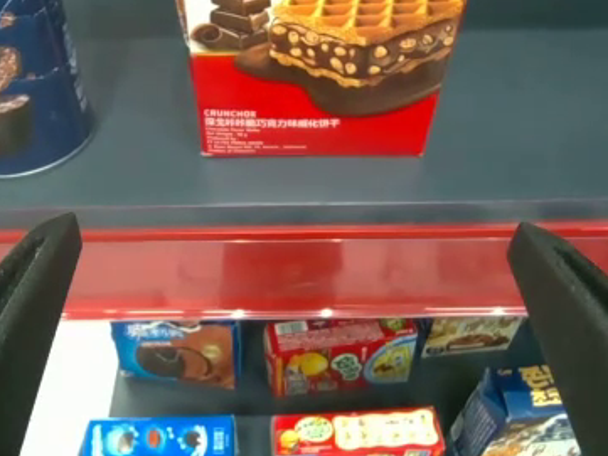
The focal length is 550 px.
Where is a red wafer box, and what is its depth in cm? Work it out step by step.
Position in the image: (376, 448)
Endpoints: (275, 453), (443, 444)
Size in pixels = sqrt((443 - 275)^2 + (453 - 444)^2) = 168 px
Real size: about 15.1 cm
Distance from the camera = focal length * real size / size in pixels = 550 * 15.1 / 168 = 49.4 cm
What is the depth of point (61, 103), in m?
0.22
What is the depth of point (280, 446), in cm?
50.0
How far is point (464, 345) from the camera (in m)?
0.60
